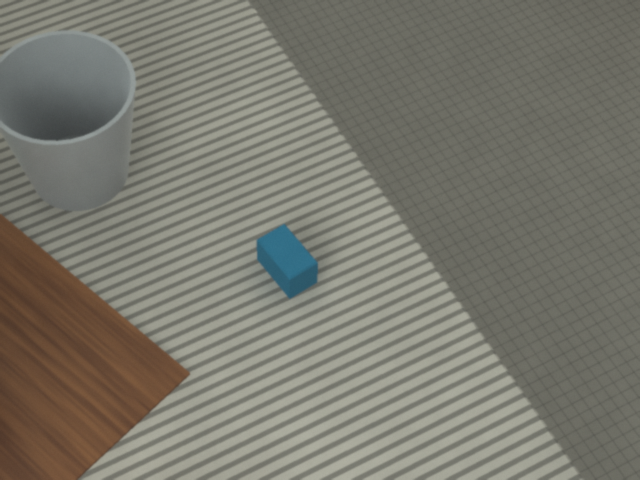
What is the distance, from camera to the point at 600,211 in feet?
6.24

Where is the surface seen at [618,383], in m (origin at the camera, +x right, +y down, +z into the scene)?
(0.416, 0.200, 1.740)

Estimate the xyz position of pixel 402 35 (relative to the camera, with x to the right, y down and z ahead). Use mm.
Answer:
(139, -343, 2097)

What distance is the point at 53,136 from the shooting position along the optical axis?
32.97 inches

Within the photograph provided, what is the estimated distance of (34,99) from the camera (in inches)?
31.83

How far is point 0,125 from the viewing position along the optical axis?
29.22 inches

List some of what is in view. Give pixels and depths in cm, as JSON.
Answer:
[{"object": "block", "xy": [287, 261], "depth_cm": 76.7}]

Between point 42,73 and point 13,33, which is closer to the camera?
point 42,73

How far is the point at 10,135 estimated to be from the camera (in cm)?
74.1

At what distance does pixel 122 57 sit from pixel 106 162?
6.6cm

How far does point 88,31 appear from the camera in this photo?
90.3 cm

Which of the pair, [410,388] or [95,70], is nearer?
[410,388]

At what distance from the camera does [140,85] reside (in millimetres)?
876

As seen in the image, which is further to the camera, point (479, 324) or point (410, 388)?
point (479, 324)

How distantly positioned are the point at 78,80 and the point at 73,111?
0.089ft

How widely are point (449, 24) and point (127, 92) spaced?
1.40 m

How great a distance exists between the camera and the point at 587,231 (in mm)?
1882

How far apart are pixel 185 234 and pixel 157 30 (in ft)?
0.59
